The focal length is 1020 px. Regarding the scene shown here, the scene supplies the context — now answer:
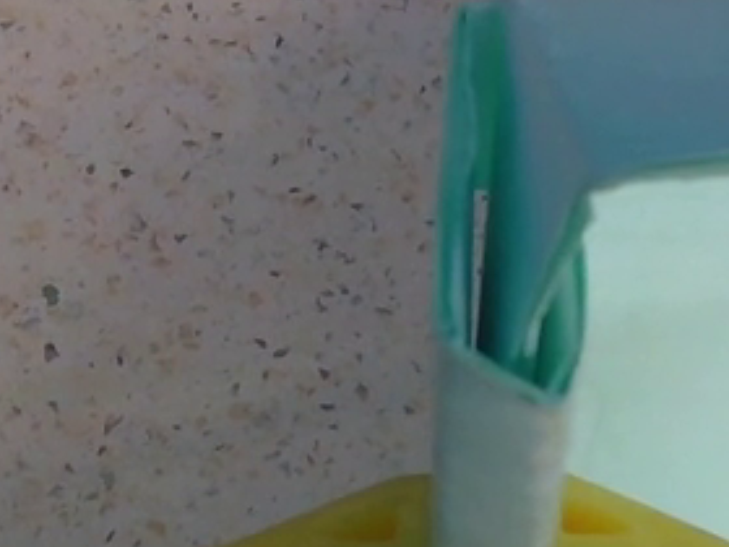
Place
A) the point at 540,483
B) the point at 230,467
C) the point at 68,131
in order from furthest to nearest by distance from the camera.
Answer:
the point at 68,131 → the point at 230,467 → the point at 540,483

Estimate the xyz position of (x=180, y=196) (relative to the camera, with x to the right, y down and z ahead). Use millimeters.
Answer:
(-39, -17, 220)

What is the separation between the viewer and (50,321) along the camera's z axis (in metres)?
0.210

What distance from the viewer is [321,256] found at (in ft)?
0.705

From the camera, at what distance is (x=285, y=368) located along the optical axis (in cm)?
20.7

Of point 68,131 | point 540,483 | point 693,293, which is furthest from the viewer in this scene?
point 68,131

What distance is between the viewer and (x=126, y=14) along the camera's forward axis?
0.235m

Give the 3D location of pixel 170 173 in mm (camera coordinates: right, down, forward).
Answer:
(-41, -22, 221)

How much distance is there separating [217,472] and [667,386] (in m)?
0.108

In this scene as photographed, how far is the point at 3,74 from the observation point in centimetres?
22.9

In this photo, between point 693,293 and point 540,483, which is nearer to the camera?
point 540,483

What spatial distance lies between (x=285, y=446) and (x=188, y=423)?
0.019 meters

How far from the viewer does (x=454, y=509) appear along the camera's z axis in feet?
0.200

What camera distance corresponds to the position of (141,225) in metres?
0.217

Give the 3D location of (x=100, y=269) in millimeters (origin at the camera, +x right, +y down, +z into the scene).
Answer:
(-53, -1, 214)

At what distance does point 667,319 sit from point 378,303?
0.107m

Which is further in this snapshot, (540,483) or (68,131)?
(68,131)

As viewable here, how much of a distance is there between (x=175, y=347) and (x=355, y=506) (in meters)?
0.128

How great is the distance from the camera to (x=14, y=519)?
197 mm

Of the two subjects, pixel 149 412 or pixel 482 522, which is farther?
pixel 149 412

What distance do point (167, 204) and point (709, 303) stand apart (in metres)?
0.138

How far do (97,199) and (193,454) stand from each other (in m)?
0.058

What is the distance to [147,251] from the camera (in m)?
0.215
